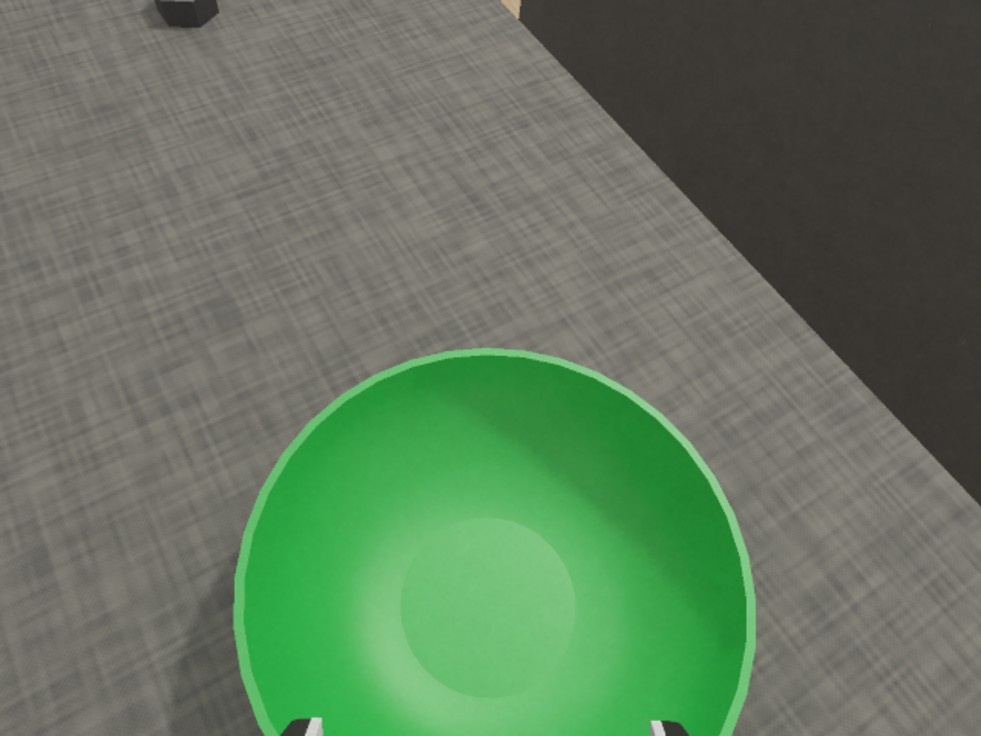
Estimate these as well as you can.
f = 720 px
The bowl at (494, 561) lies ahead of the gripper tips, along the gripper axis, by 0.146 meters.
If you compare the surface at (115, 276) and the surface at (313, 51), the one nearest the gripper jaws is the surface at (115, 276).
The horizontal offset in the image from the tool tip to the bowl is 0.002 meters right.
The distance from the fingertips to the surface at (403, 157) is 0.325 meters.
